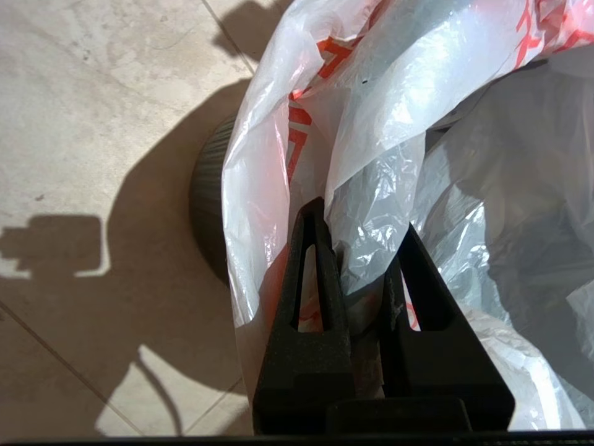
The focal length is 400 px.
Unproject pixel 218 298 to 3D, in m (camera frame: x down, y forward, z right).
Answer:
(0.076, 0.406, -0.079)

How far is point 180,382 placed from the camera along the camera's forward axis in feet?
1.283

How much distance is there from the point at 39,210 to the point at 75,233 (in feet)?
0.107

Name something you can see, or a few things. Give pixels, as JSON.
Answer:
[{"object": "new bag", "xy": [388, 92]}, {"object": "black bin", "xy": [206, 198]}]

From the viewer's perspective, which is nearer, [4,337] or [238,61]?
[4,337]

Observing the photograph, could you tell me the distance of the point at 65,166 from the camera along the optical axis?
13.93 inches

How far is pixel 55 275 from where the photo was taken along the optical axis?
0.350m

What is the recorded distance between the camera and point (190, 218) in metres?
0.395

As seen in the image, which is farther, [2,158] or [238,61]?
[238,61]

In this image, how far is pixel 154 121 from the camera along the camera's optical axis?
383 millimetres

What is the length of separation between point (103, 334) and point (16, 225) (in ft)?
0.379

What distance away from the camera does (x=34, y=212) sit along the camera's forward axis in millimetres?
344

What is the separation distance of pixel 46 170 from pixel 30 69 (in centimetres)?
8.4

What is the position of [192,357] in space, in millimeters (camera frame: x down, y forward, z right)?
(130, 396, -102)

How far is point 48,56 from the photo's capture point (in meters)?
0.350

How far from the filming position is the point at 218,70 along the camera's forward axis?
40.6 cm

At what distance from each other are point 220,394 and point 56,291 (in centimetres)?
18.1
